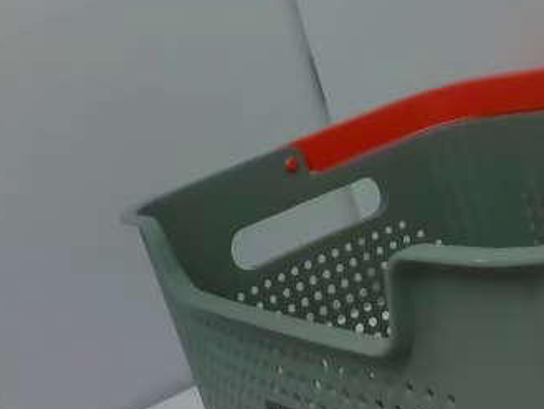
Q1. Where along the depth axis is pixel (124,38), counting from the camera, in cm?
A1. Approximately 79.9 cm.

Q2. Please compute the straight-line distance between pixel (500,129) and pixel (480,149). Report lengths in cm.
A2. It comes to 2.1 cm.

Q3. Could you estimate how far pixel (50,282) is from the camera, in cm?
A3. I'd say 79.3 cm.

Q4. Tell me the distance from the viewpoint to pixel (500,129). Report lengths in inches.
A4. 24.6 in or so.

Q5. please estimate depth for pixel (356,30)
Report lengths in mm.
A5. That's 798 mm.

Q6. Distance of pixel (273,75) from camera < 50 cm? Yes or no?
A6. no

